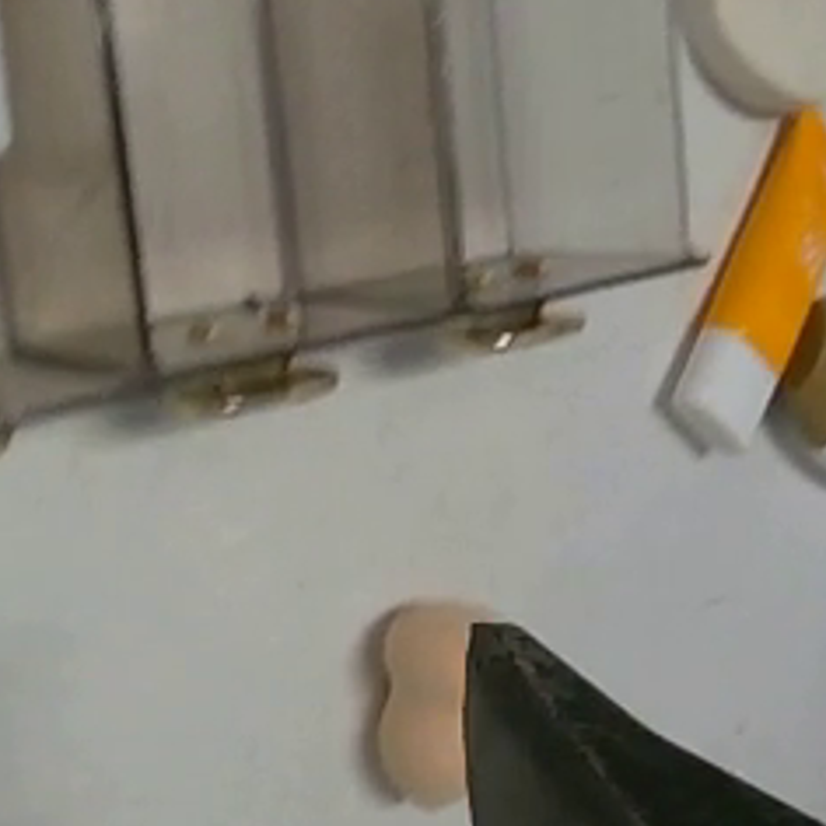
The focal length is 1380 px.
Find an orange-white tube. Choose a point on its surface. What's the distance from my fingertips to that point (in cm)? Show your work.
Where the fingertips would meet: at (193, 651), depth: about 14.9 cm
Orange-white tube: at (796, 222), depth: about 44.2 cm
Forward = object depth - fingertip depth = 44.2 - 14.9 = 29.3 cm
Right of the fingertips: about 18.4 cm
Down from the fingertips: about -10.5 cm
Straight-line distance = sqrt(forward^2 + right^2 + down^2) = sqrt(29.3^2 + 18.4^2 + (-10.5)^2) = 36.2 cm
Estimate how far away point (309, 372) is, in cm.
30.5
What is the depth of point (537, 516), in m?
0.413
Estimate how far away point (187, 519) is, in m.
0.340
